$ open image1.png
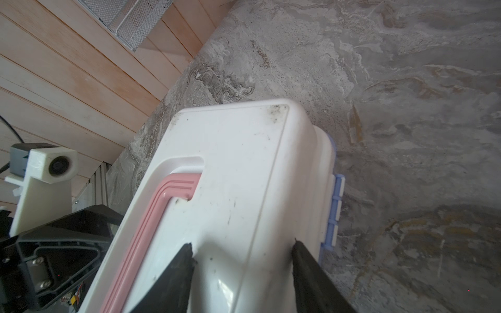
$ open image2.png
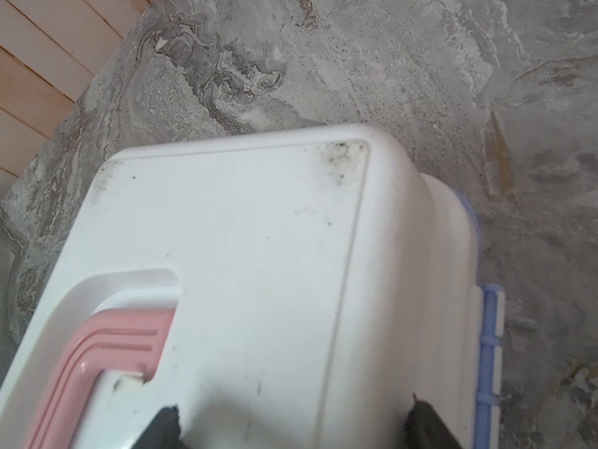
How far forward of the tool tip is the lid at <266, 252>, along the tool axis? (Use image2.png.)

1.0 inches

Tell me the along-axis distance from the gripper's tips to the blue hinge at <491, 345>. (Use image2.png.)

0.8 inches

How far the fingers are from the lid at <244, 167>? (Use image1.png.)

1.7 inches

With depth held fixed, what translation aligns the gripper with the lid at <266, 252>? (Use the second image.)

0.1 inches left, then 1.2 inches up

